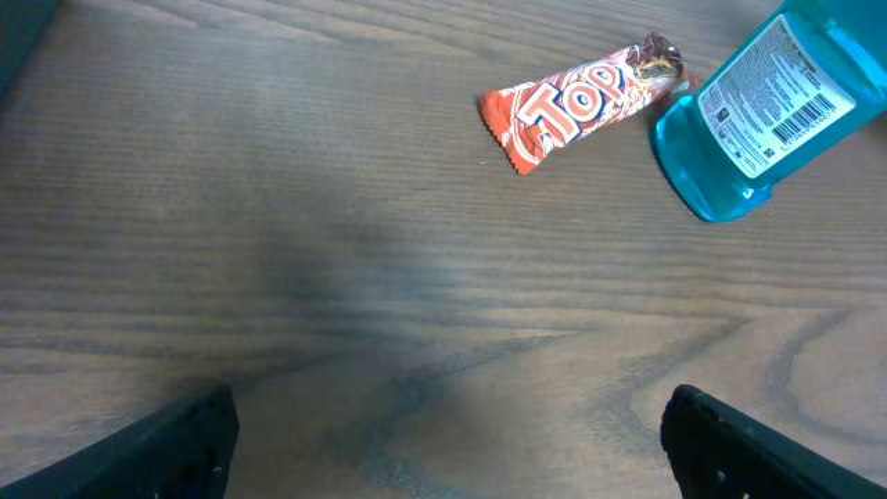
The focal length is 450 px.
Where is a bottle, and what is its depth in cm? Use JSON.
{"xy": [796, 90], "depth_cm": 20.7}
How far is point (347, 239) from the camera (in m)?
0.206
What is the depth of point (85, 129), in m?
0.196
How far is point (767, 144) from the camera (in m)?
0.225
